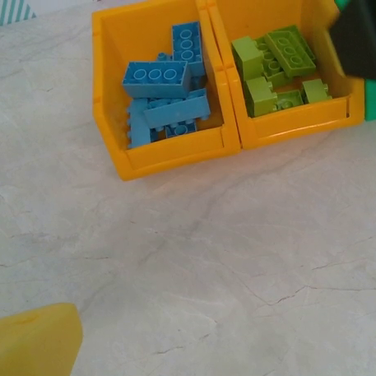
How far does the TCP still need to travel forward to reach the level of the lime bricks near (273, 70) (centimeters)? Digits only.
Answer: 30
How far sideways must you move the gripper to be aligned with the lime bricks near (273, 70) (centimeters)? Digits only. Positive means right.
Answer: +5
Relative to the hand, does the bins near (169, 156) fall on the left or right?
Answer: left
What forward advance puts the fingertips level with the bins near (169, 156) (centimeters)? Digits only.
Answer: 22
